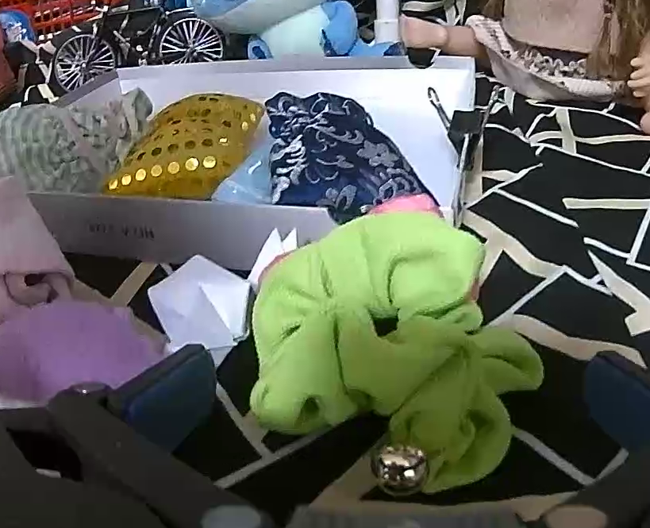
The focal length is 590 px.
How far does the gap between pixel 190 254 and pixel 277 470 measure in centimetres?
11.9

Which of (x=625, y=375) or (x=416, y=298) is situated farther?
(x=416, y=298)

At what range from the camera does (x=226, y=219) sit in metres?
0.237

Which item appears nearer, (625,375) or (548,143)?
(625,375)

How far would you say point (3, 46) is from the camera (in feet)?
1.844

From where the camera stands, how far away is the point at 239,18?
42.3 cm

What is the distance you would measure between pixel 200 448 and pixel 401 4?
44.9 centimetres

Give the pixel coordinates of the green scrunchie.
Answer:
(382, 331)

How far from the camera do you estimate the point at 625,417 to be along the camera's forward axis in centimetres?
10.0

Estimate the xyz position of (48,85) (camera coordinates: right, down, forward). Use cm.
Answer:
(-30.4, -18.2, 56.7)

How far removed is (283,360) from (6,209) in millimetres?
130

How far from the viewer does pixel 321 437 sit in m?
0.176

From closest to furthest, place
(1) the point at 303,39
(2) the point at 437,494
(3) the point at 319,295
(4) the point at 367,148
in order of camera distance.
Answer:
(2) the point at 437,494 < (3) the point at 319,295 < (4) the point at 367,148 < (1) the point at 303,39

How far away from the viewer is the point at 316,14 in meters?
0.422

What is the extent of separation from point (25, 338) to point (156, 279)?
83 mm

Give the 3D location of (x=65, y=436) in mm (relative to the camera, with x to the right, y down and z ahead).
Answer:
(-38, 25, 78)

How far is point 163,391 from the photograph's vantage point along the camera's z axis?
105 millimetres

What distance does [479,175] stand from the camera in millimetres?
302
